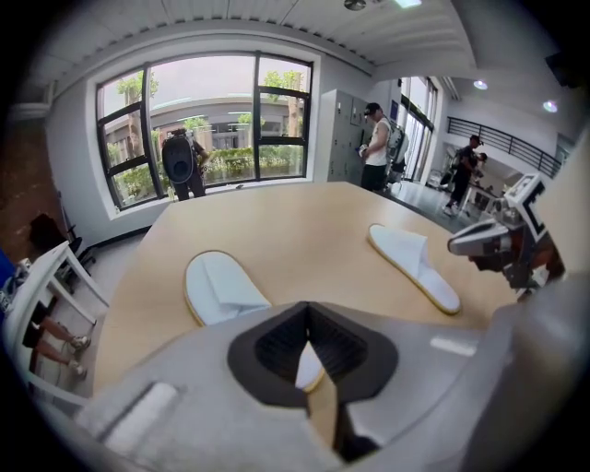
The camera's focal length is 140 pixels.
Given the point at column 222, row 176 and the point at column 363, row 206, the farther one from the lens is the point at column 222, row 176.
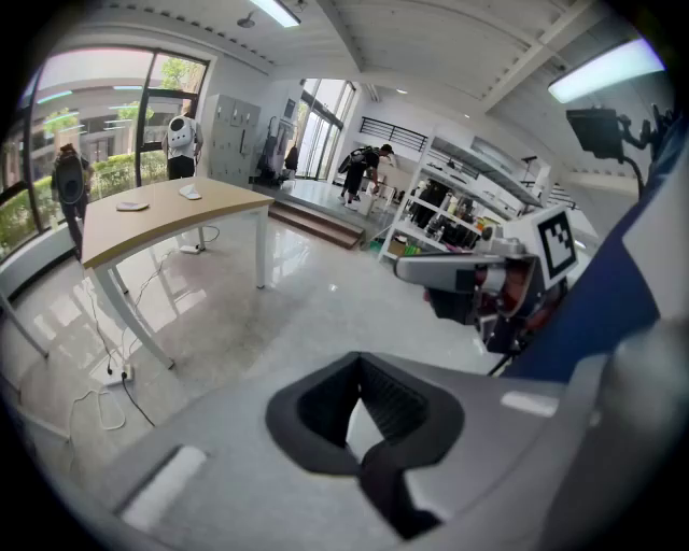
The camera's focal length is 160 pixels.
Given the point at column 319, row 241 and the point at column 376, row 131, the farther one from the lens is the point at column 376, row 131.
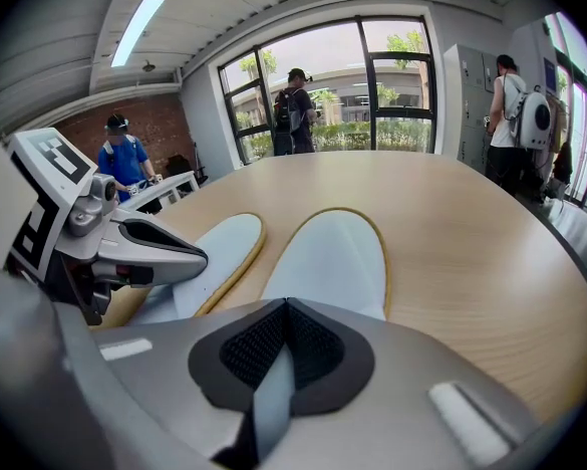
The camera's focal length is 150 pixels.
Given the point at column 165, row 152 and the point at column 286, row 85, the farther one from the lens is the point at column 165, row 152.
